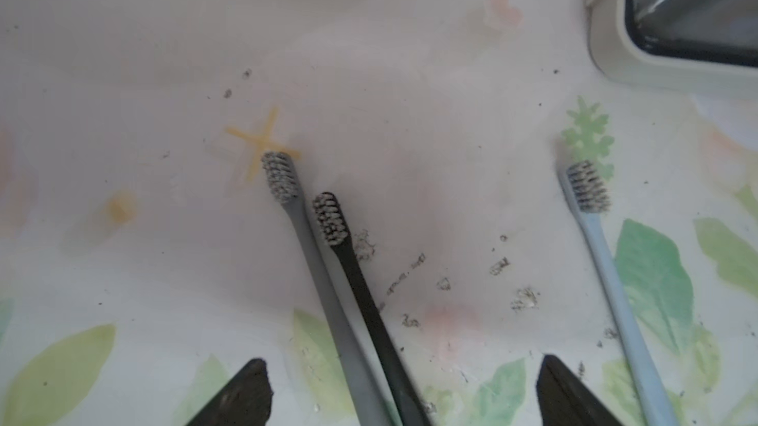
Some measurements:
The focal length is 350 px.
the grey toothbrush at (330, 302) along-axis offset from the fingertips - 4.4 cm
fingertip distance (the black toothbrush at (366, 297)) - 4.9 cm
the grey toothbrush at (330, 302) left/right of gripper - left
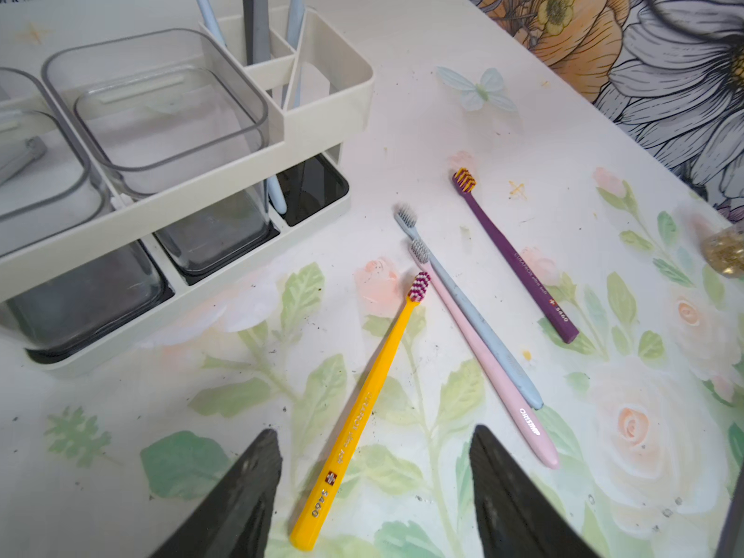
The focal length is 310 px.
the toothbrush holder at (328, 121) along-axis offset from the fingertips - 13.1 cm
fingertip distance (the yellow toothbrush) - 11.1 cm
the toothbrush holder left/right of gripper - left
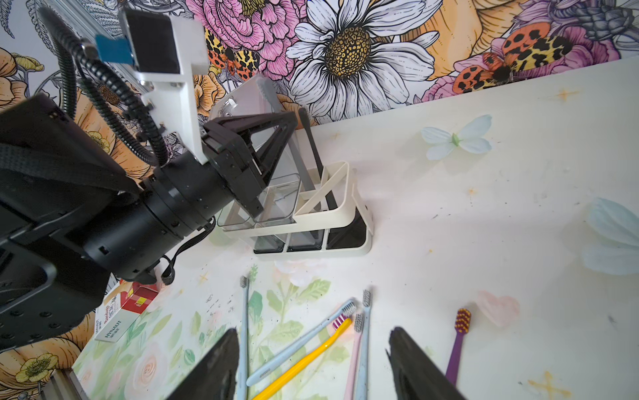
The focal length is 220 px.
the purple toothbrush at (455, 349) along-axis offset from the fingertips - 8.9 cm
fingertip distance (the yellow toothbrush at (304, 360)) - 24.4 cm
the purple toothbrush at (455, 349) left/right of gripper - right
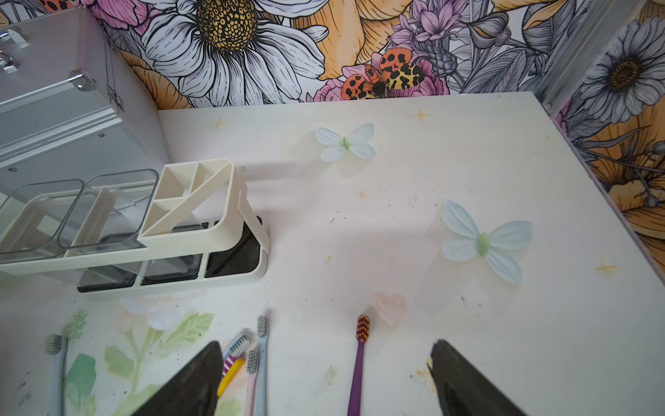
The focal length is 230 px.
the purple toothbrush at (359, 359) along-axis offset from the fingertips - 8.8 cm
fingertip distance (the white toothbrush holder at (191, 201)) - 18.2 cm
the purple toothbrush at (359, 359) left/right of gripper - right
